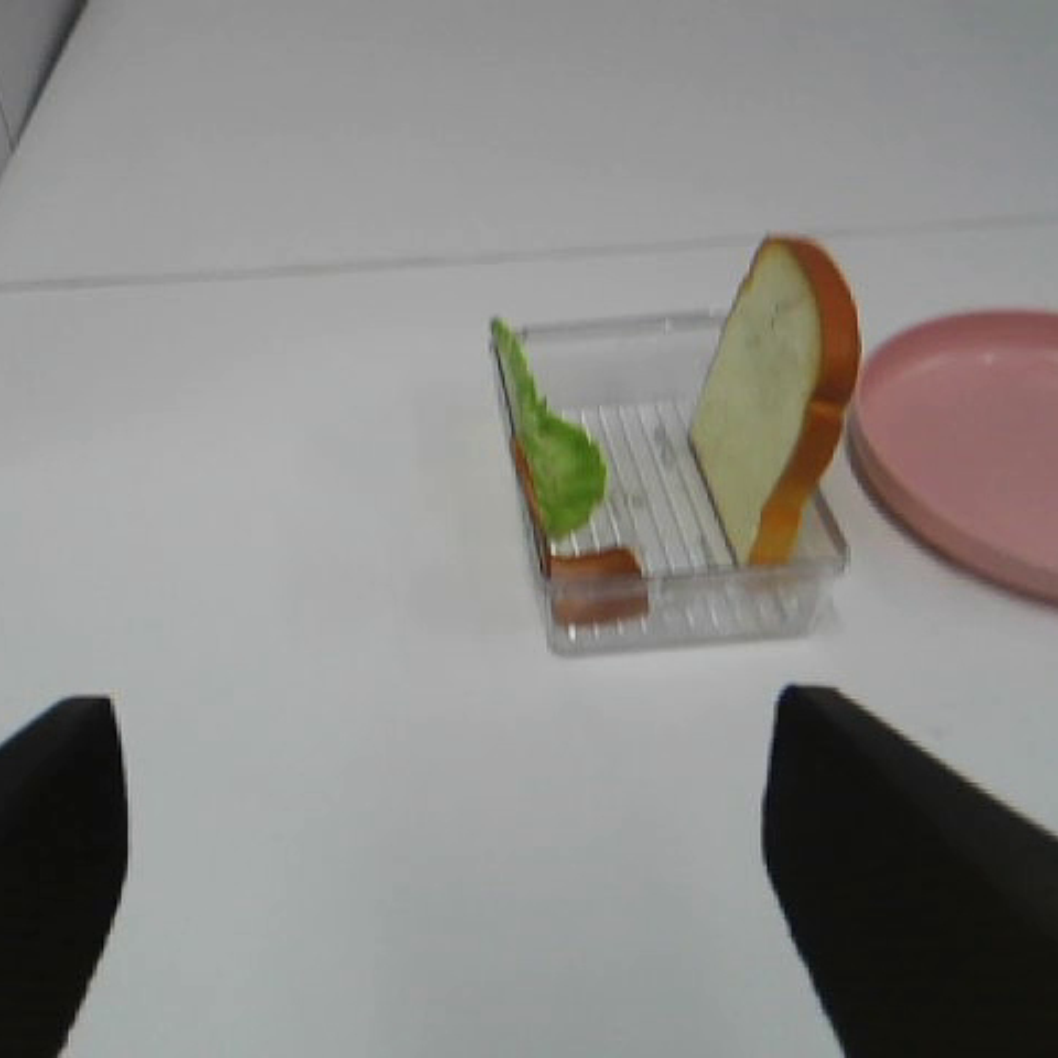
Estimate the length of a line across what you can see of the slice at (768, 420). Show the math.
Physical size ≈ 14.3 cm
Opposite edges: (728, 539), (826, 251)
Apparent size = √((826 - 728)² + (539 - 251)²) = 304 px
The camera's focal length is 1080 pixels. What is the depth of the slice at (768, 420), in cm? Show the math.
Depth = focal length · physical size / apparent size = 1080 · 14.3 / 304 = 50.8 cm
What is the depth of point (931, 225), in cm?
76.1
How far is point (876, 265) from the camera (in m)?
0.724
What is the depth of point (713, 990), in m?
0.381
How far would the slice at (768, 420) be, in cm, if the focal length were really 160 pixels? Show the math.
Depth = focal length · physical size / apparent size = 160 · 14.3 / 304 = 7.5 cm
